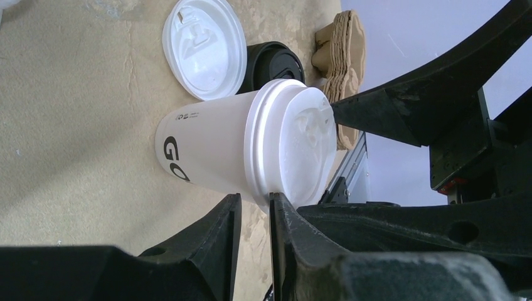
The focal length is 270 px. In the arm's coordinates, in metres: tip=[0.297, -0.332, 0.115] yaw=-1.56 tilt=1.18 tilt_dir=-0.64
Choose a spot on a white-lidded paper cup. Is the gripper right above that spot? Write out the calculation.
White-lidded paper cup: pixel (246, 144)
Going straight down, the gripper lands at: (255, 198)
Gap right in the image ≈ -0.008 m
Gap up in the image ≈ 0.029 m
Image right, in the arm's axes = (cos(yaw), sin(yaw)) = (cos(-1.56), sin(-1.56)) = (0.011, -1.000)
Image up, in the arm's axes = (-sin(yaw), cos(yaw)) = (1.000, 0.011)
Move = gap right × image right + gap up × image up = -0.008 × (0.011, -1.000) + 0.029 × (1.000, 0.011) = (0.029, 0.008) m
Target = tip + move = (0.297, -0.332) + (0.029, 0.008) = (0.326, -0.324) m
Distance to move = √(0.029² + 0.008²) = 0.030 m
Lined up (within 0.02 m)? 0.030 ≥ 0.02, so no
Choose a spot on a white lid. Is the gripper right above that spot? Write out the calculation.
White lid: pixel (204, 41)
Going straight down, the gripper lands at: (255, 198)
Gap right in the image ≈ 0.047 m, after correcting for the viewing angle (in raw pixels, the point is left of the landing spot)
Gap up in the image ≈ 0.124 m
Image right, in the arm's axes = (cos(yaw), sin(yaw)) = (cos(-1.56), sin(-1.56)) = (0.011, -1.000)
Image up, in the arm's axes = (-sin(yaw), cos(yaw)) = (1.000, 0.011)
Move = gap right × image right + gap up × image up = 0.047 × (0.011, -1.000) + 0.124 × (1.000, 0.011) = (0.125, -0.046) m
Target = tip + move = (0.297, -0.332) + (0.125, -0.046) = (0.422, -0.378) m
Distance to move = √(0.125² + (-0.046)²) = 0.133 m
Lined up (within 0.02 m)? 0.133 ≥ 0.02, so no
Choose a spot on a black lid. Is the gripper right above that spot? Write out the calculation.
Black lid: pixel (274, 63)
Going straight down, the gripper lands at: (255, 198)
Gap right in the image ≈ 0.112 m
Gap up in the image ≈ 0.117 m
Image right, in the arm's axes = (cos(yaw), sin(yaw)) = (cos(-1.56), sin(-1.56)) = (0.011, -1.000)
Image up, in the arm's axes = (-sin(yaw), cos(yaw)) = (1.000, 0.011)
Move = gap right × image right + gap up × image up = 0.112 × (0.011, -1.000) + 0.117 × (1.000, 0.011) = (0.118, -0.111) m
Target = tip + move = (0.297, -0.332) + (0.118, -0.111) = (0.415, -0.443) m
Distance to move = √(0.118² + (-0.111)²) = 0.162 m
Lined up (within 0.02 m)? 0.162 ≥ 0.02, so no
